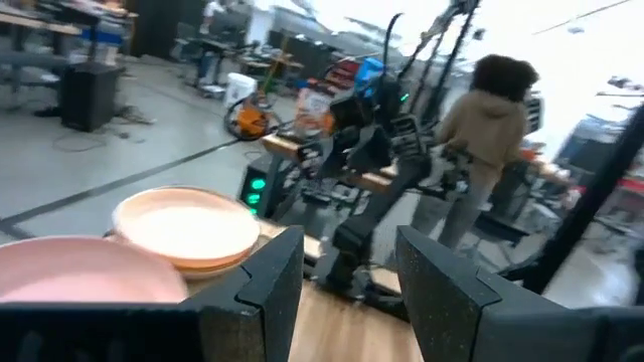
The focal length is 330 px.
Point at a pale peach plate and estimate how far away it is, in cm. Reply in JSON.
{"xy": [191, 225], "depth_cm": 50.3}
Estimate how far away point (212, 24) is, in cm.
505.7
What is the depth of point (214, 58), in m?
5.242
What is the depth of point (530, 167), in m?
3.230
